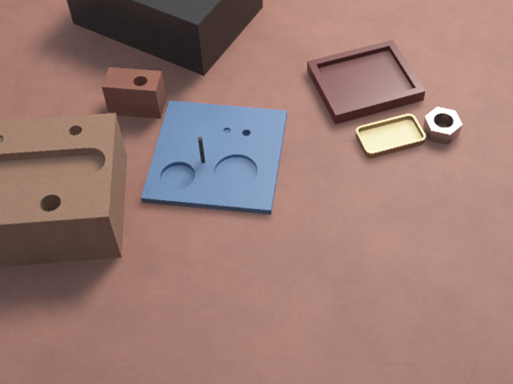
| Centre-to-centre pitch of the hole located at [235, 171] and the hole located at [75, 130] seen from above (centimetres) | 17 |
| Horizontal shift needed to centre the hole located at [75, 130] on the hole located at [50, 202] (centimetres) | 10 |
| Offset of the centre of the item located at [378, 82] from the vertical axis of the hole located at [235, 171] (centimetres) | 21 |
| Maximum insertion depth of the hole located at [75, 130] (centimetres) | 1 |
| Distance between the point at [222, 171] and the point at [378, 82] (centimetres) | 24 |
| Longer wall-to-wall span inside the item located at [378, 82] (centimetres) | 10 |
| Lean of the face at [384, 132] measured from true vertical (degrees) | 90 |
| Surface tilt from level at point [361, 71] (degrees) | 0 |
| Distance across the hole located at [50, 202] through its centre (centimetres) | 2 |
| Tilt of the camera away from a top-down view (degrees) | 36 |
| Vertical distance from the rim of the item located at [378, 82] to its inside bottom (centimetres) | 1 |
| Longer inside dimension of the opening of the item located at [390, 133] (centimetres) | 7 |
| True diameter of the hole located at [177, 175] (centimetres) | 4 |
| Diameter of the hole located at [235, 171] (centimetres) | 5 |
